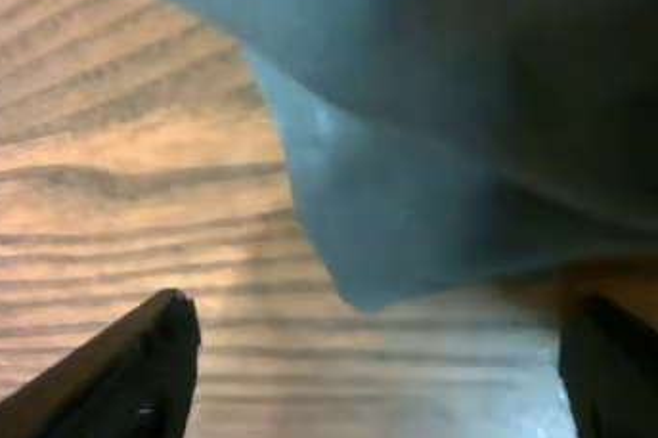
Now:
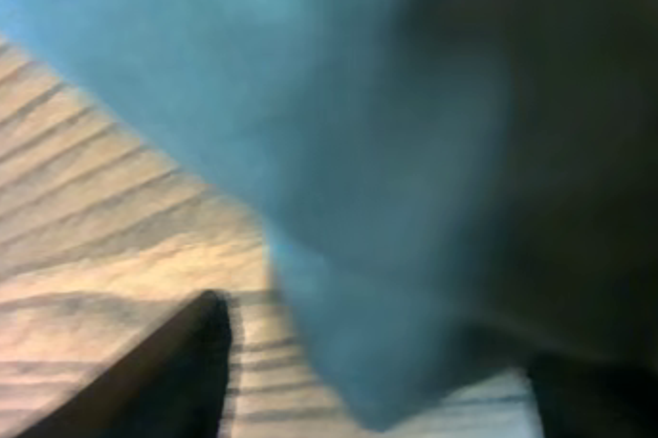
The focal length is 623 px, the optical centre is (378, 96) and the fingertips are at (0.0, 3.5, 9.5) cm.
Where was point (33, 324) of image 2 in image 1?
[13, 197]
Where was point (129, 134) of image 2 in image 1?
[114, 2]
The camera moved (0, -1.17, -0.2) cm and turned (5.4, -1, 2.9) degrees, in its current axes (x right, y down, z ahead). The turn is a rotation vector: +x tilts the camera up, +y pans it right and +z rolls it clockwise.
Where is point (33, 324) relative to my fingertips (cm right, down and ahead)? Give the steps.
Match in image 1: (13, 197)
Lens distortion: small
Corrected for the turn = (13, 197) rotated by (-5.4, 1, -2.9) degrees = (27, 275)
Disparity in y = 275 - 324 = -49 px
Pixels from centre = 275 - 96 = 179 px
Depth = (focal length · move down - pixels from centre · move ahead) / disparity = (623 · (-1.17) - 179 · (-0.2)) / (-49) = (-728.91 - (-35.8)) / (-49) = -693.11 / (-49) = 14.1 cm
Right of the camera = (x - centre x) · depth / focal length = (33 - 378) · 14.1 / 623 = -7.8 cm
Down from the camera = (y - centre y) · depth / focal length = (324 - 96) · 14.1 / 623 = 5.2 cm
From the fingertips = (right, down, depth) - fingertips = (-7.8, 5.2, 14.1) - (0.0, 3.5, 9.5) = (-7.8, 1.7, 4.6) cm
Is that point where the fingertips would close? no
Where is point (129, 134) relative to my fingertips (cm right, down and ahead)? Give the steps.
Match in image 1: (114, 2)
Lens distortion: small
Corrected for the turn = (114, 2) rotated by (-5.4, 1, -2.9) degrees = (126, 75)
Disparity in y = 75 - 134 = -59 px
Pixels from centre = 75 - 96 = -21 px
Depth = (focal length · move down - pixels from centre · move ahead) / disparity = (623 · (-1.17) - (-21) · (-0.2)) / (-59) = (-728.91 - 4.2) / (-59) = -733.11 / (-59) = 12.4 cm
Right of the camera = (x - centre x) · depth / focal length = (129 - 378) · 12.4 / 623 = -5.0 cm
Down from the camera = (y - centre y) · depth / focal length = (134 - 96) · 12.4 / 623 = 0.8 cm
From the fingertips = (right, down, depth) - fingertips = (-5.0, 0.8, 12.4) - (0.0, 3.5, 9.5) = (-5.0, -2.7, 2.9) cm
Is that point where the fingertips would close? no
